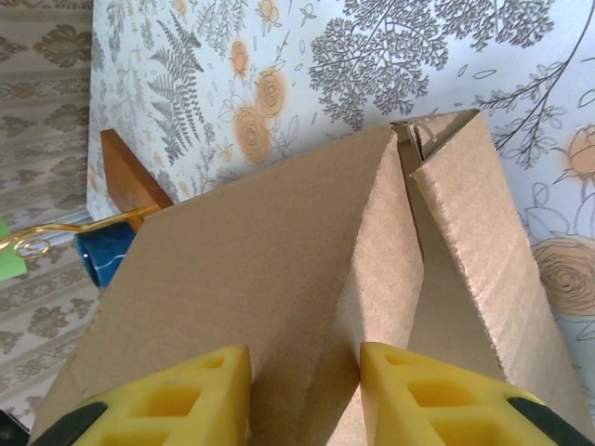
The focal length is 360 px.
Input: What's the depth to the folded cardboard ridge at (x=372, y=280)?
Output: 109 millimetres.
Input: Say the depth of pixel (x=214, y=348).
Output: 126 millimetres.
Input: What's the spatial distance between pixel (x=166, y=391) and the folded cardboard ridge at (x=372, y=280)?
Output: 63 millimetres.
